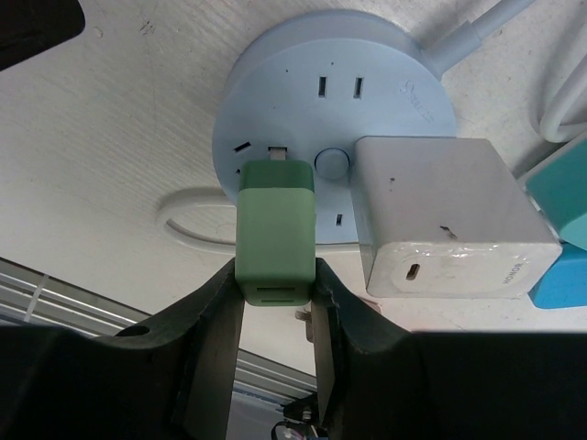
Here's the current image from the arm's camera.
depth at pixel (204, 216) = 21.3 cm
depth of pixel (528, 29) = 13.7 cm
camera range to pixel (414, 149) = 13.2 cm
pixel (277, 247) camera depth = 11.6 cm
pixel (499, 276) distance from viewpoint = 10.9 cm
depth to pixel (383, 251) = 10.3 cm
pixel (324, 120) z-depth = 13.4 cm
